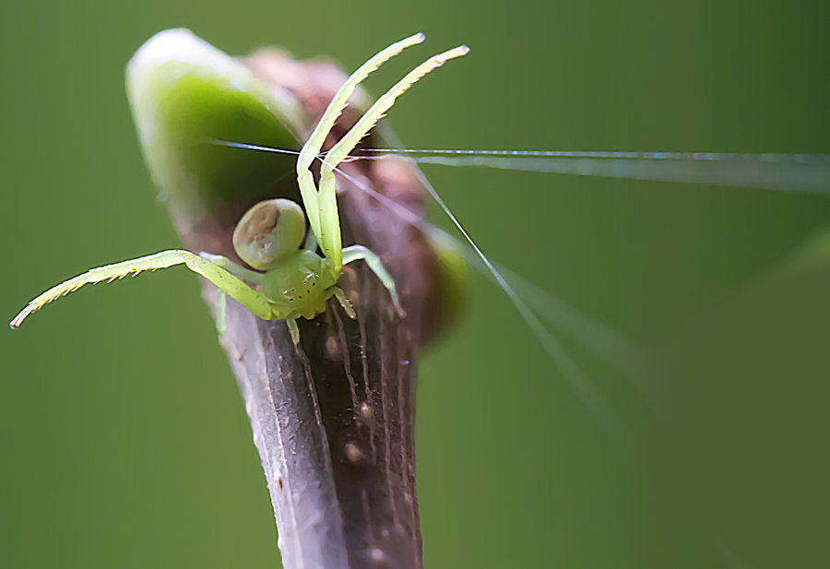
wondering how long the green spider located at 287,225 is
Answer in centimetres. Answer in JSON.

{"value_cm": 1.4}

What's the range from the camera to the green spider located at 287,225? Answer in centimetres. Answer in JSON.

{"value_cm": 2.6}

